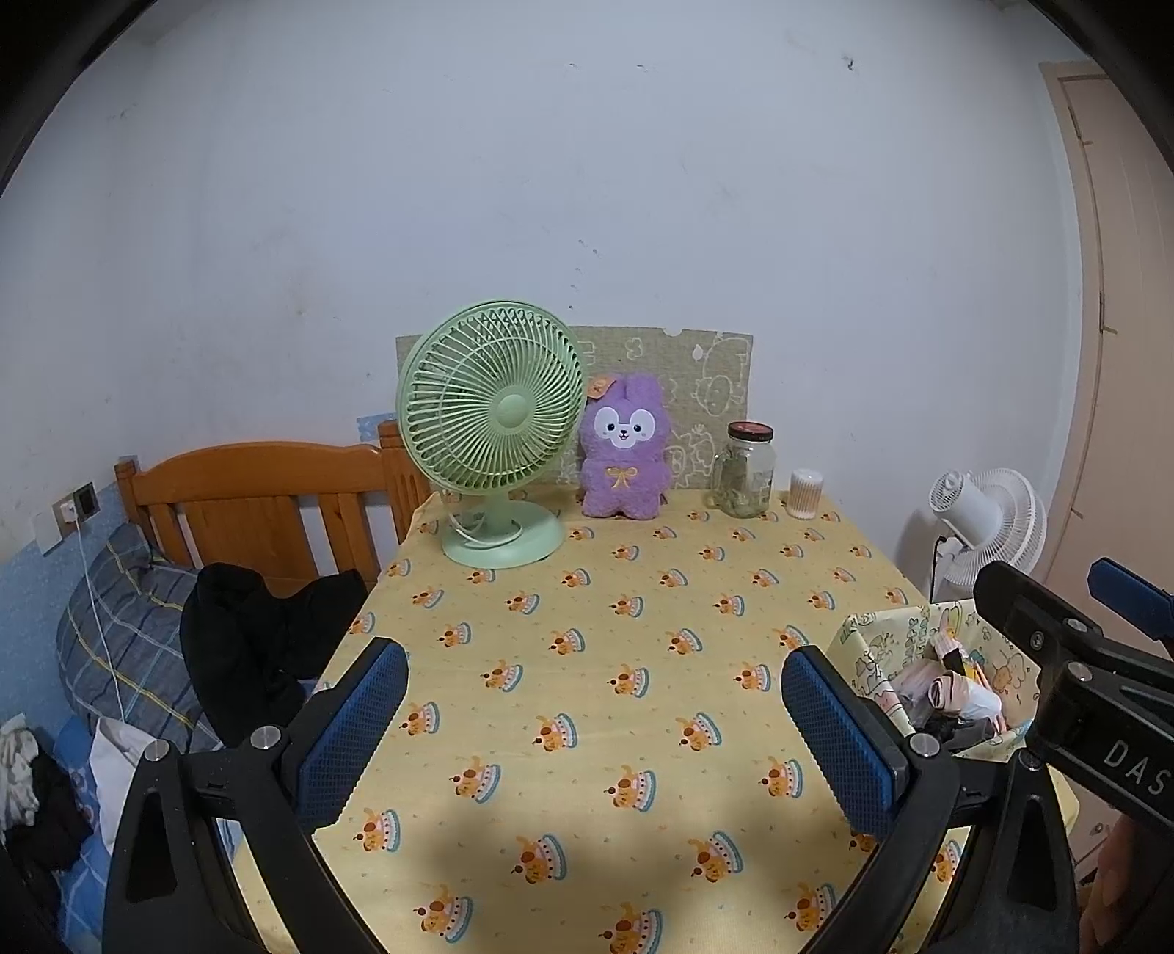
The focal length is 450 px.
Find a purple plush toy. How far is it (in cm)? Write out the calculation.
Pixel: (625, 475)
Edges: (624, 376), (626, 515)
Size in the image = sqrt((626 - 624)^2 + (515 - 376)^2) = 139 px
True size: about 21.8 cm
Distance from the camera = focal length * true size / size in the image = 450 * 21.8 / 139 = 70.6 cm
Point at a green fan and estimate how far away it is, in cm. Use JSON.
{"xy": [491, 398], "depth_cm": 43.4}
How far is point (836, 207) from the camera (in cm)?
57.1
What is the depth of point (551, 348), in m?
0.457
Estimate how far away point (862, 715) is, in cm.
7.3
